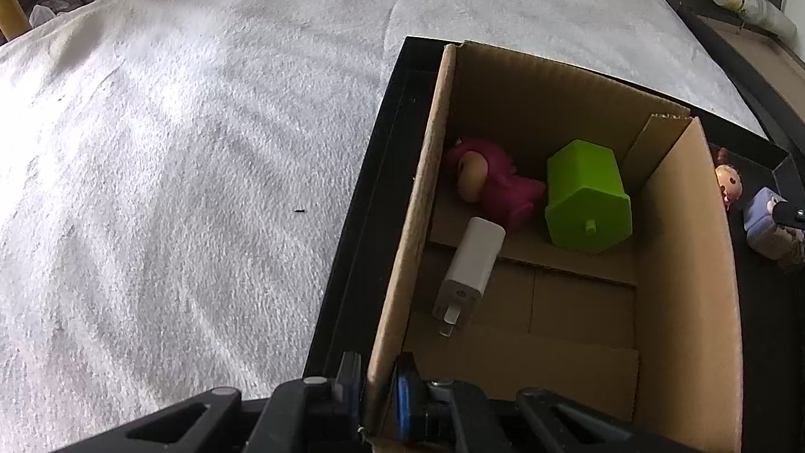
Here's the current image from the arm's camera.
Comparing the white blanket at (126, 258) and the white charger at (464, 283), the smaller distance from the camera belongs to the white charger.
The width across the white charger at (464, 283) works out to 1.9 cm.
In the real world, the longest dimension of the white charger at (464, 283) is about 6.1 cm.
